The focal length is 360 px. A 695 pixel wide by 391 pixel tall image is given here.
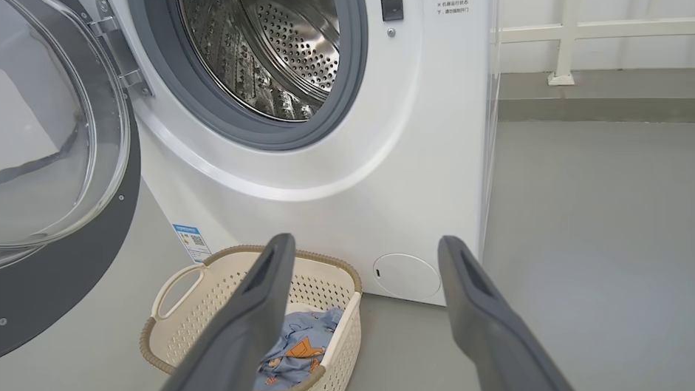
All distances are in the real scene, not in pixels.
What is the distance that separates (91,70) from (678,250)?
937mm

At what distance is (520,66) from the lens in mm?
1109

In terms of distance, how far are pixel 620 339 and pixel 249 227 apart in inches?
22.71

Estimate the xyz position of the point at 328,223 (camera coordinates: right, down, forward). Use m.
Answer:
(-0.029, 0.042, 0.545)

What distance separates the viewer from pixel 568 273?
601 millimetres

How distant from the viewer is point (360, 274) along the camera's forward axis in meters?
0.59

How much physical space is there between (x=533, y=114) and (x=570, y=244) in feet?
1.68

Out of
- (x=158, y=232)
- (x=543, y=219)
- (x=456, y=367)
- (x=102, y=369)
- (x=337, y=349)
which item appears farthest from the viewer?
(x=158, y=232)

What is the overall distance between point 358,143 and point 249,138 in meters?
0.17

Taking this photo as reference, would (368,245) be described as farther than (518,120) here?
No

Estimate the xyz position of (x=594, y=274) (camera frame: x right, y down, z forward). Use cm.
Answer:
(40.6, 13.0, 58.9)

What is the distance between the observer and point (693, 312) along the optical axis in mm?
502

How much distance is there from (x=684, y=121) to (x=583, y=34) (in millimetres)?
345

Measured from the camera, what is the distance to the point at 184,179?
0.60 meters

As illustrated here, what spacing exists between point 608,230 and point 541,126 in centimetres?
43.8

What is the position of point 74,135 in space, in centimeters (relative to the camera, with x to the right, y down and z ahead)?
(-34.5, -7.5, 45.4)

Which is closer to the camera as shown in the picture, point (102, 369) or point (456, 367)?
point (456, 367)

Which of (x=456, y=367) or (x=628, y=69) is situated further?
(x=628, y=69)

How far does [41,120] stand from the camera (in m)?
0.42

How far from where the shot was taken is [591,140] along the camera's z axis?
0.91 meters

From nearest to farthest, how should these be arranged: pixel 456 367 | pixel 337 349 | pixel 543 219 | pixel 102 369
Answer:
1. pixel 337 349
2. pixel 456 367
3. pixel 102 369
4. pixel 543 219

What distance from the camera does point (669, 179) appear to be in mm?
748

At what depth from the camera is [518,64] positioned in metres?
1.11
